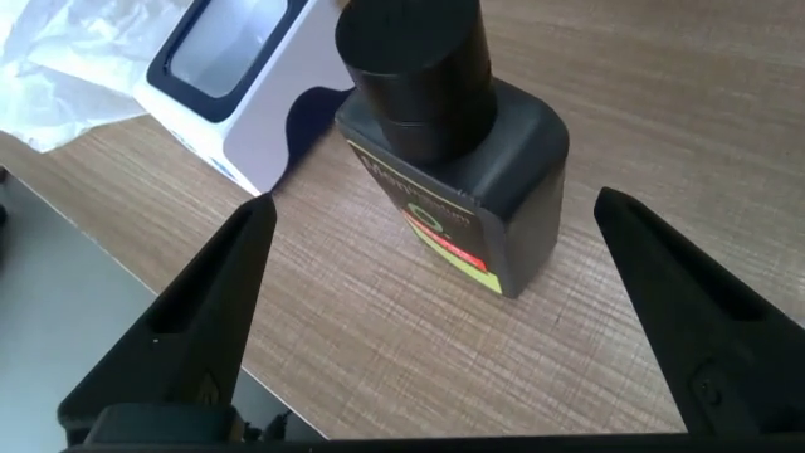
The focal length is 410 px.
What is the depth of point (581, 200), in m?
0.20
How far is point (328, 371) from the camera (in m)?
0.20
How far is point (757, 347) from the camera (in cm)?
6.8
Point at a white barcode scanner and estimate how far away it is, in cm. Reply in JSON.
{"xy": [244, 86], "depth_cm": 22.4}
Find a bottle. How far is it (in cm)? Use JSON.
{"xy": [459, 142], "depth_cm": 10.7}
